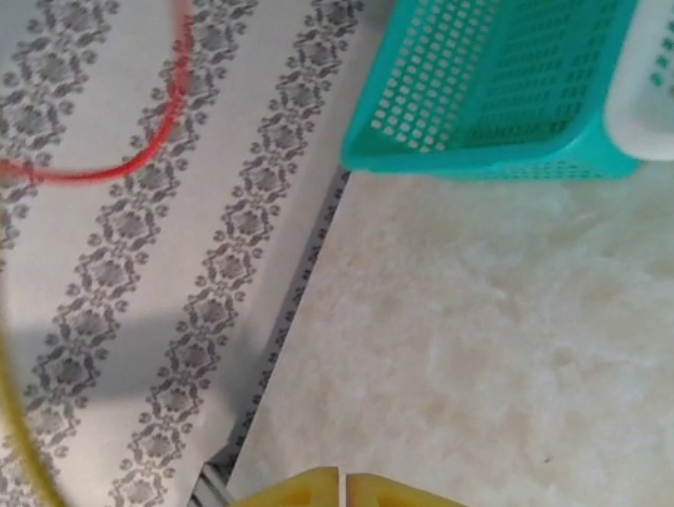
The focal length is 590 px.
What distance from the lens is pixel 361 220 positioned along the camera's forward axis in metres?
0.67

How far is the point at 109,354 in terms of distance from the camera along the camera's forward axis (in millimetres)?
668

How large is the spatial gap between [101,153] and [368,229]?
305mm

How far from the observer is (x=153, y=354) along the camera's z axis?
69.5 centimetres

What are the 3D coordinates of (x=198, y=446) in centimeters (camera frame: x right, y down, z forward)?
(-17.8, 24.7, 73.5)

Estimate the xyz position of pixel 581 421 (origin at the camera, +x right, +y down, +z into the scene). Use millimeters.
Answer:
(157, 108, 369)

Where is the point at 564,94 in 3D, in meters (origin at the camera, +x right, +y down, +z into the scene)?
(0.187, -0.130, 0.485)

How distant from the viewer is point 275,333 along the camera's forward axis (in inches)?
30.60

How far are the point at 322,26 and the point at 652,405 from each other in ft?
2.01

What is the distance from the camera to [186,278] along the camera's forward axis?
707mm

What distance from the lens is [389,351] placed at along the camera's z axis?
54.2 centimetres

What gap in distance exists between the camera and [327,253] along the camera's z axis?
697mm

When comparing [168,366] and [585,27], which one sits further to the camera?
[168,366]

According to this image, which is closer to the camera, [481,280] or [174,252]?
[481,280]

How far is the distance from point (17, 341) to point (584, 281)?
56.1cm

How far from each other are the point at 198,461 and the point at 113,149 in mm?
397

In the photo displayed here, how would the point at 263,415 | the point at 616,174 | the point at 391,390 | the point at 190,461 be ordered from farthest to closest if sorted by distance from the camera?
the point at 190,461, the point at 263,415, the point at 391,390, the point at 616,174

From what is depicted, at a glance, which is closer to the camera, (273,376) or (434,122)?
(434,122)

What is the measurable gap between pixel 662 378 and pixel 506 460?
0.12 metres

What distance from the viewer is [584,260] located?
16.29 inches

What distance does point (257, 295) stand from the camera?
759 millimetres

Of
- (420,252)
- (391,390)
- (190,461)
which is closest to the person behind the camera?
(391,390)

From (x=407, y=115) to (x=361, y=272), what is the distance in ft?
0.56
